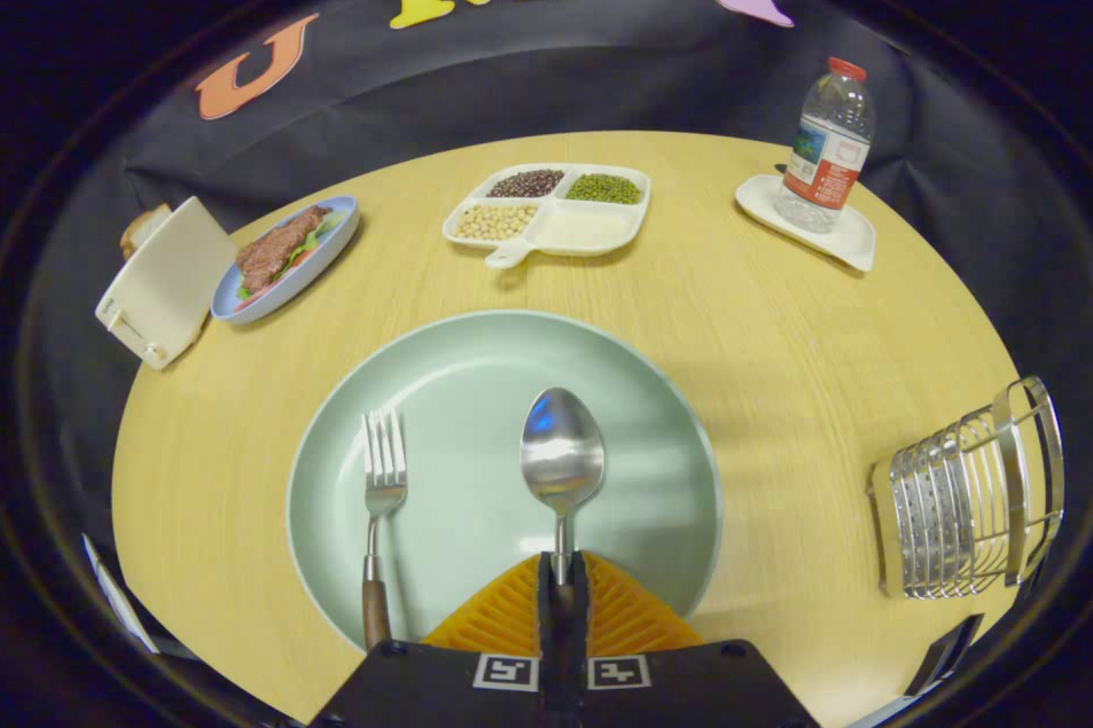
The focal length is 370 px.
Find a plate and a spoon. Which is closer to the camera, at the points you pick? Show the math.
Plate: pixel (474, 357), depth: about 20.1 cm
Spoon: pixel (562, 453), depth: about 16.3 cm
Comparison: 16.3 < 20.1
Answer: spoon
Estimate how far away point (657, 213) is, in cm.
28.7
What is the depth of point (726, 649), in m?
0.062
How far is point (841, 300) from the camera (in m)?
0.225
